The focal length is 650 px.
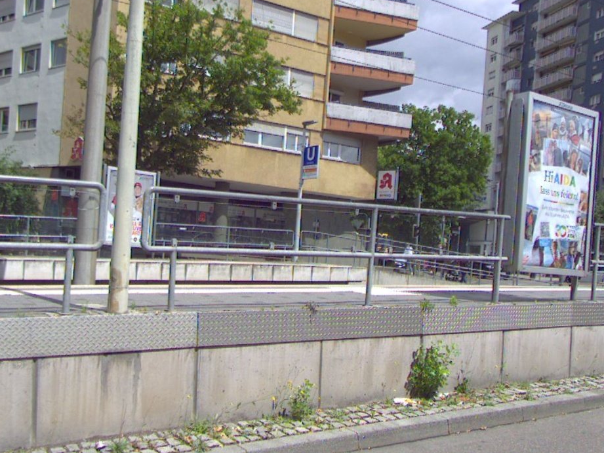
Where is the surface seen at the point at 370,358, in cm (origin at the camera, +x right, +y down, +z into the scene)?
(60, 114, 586)

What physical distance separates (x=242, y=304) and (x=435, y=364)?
6.58 feet

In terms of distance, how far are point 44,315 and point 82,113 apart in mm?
6294

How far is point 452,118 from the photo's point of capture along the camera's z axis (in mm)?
45797

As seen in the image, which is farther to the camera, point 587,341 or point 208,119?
point 208,119

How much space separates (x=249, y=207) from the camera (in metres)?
35.9

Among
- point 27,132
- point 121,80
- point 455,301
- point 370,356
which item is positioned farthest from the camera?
point 27,132

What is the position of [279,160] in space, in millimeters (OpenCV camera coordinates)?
(-1154, -3126, 32233)

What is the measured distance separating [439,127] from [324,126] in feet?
39.9

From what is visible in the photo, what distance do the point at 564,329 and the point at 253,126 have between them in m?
25.3

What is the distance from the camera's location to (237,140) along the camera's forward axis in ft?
101

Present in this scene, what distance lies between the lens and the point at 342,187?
113 feet

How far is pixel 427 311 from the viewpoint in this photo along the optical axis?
20.6 ft

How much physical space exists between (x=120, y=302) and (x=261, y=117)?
2736cm

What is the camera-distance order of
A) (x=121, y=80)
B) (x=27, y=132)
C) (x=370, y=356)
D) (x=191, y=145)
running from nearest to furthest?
(x=121, y=80) < (x=370, y=356) < (x=191, y=145) < (x=27, y=132)

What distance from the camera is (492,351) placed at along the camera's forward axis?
6.89m

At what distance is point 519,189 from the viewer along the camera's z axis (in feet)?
23.6

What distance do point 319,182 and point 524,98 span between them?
86.3 ft

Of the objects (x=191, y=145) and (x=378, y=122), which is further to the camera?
(x=378, y=122)

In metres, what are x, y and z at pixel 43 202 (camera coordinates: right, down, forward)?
(-12.27, -1.14, 29.57)

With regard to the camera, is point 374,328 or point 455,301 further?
point 455,301

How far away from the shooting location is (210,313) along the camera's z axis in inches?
192

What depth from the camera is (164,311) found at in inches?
181
